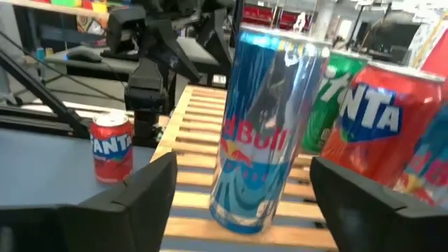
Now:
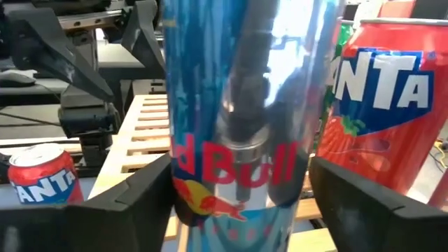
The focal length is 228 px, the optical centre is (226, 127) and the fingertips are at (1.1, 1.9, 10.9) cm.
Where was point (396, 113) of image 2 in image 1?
[375, 132]
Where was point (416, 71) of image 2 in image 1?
[391, 105]
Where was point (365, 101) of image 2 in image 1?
[356, 120]
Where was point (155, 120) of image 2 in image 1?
[198, 108]
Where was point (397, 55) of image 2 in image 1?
[381, 93]
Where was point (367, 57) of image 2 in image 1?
[362, 90]
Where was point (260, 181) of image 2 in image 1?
[264, 146]
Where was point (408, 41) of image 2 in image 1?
[390, 84]
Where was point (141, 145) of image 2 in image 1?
[188, 125]
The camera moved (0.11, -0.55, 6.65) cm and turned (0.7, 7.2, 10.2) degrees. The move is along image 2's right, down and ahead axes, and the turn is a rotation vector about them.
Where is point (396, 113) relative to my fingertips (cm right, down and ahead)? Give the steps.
Same point in image 1: (375, 132)
Lens distortion: small
Without the rotation = (375, 132) rotated by (-0.7, -7.2, -10.2) degrees = (336, 112)
Parallax in x = 336 - 396 = -60 px
Pixels from centre = 336 - 226 = 110 px
Depth = (focal length * move right - pixels from centre * move ahead) / parallax = (228 * 0.11 - 110 * 6.65) / (-60) = (25.08 - 731.5) / (-60) = -706.42 / (-60) = 11.8 cm
Right of the camera ≈ 9.0 cm
Down from the camera ≈ -0.7 cm
Offset = (right, down, depth) - fingertips = (9.0, -0.7, 11.8) - (1.1, 1.9, 10.9) = (7.9, -2.6, 0.9) cm
Between the fingers? no
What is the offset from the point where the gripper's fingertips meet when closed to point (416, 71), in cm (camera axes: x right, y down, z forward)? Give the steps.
Same point in image 1: (391, 105)
Lens distortion: small
Without the rotation = (391, 105) rotated by (-0.7, -7.2, -10.2) degrees = (345, 85)
Parallax in x = 345 - 416 = -71 px
Pixels from centre = 345 - 226 = 119 px
Depth = (focal length * move right - pixels from centre * move ahead) / parallax = (228 * 0.11 - 119 * 6.65) / (-71) = (25.08 - 791.35) / (-71) = -766.27 / (-71) = 10.8 cm
Right of the camera ≈ 9.2 cm
Down from the camera ≈ -2.7 cm
Offset = (right, down, depth) - fingertips = (9.2, -2.7, 10.8) - (1.1, 1.9, 10.9) = (8.1, -4.6, -0.1) cm
Between the fingers? no
